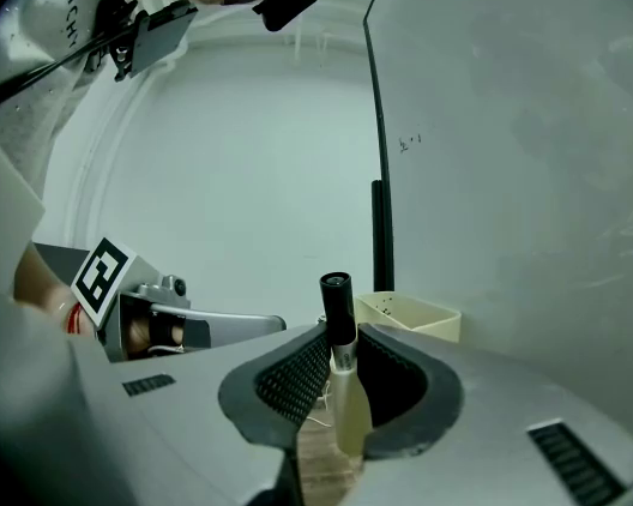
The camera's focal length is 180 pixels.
depth to point (471, 312): 4 inches
camera proximity point (421, 101) vs point (379, 138): point (421, 101)
nearest pick (point (390, 313), point (237, 101)): point (390, 313)
measured depth of point (206, 216): 53 inches
point (176, 185) observed depth: 52 inches
distance between point (176, 185) and point (206, 216): 17 inches
